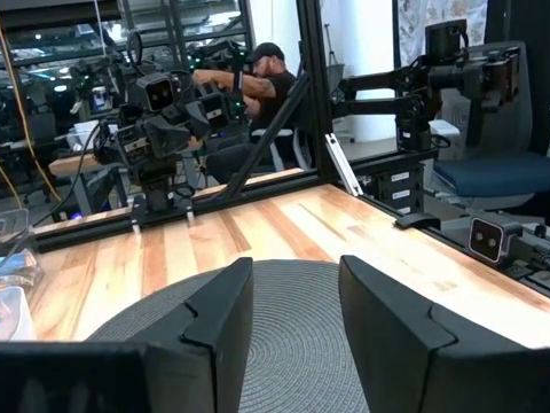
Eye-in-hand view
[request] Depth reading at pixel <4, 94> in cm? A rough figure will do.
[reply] 375 centimetres
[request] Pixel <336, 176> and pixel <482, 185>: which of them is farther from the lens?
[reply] Pixel <482, 185>
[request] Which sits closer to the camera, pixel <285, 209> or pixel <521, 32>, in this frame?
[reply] Pixel <285, 209>
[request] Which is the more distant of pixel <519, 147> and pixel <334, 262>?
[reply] Pixel <519, 147>
